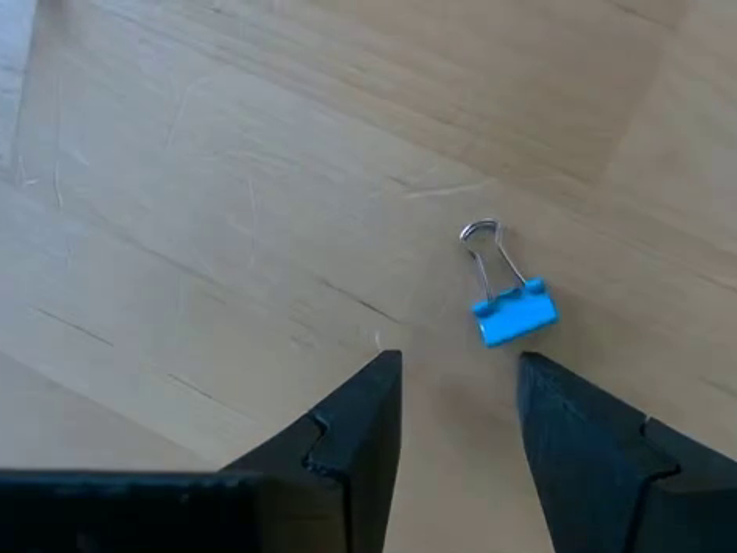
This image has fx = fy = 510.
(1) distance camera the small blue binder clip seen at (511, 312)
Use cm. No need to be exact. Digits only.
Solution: 11
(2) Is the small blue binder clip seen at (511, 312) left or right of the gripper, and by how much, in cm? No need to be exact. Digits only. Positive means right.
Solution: 1
